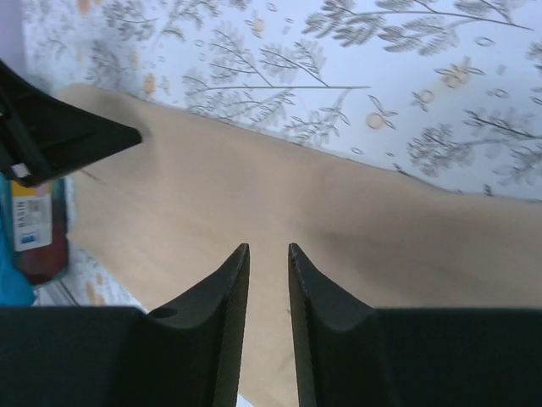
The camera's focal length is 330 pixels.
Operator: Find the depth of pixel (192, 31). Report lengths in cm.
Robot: 26.4
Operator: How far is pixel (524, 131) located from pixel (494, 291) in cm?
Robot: 7.3
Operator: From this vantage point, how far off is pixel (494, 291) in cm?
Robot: 15.6
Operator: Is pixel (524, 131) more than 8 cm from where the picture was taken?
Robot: yes
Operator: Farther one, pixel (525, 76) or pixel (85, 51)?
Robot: pixel (85, 51)
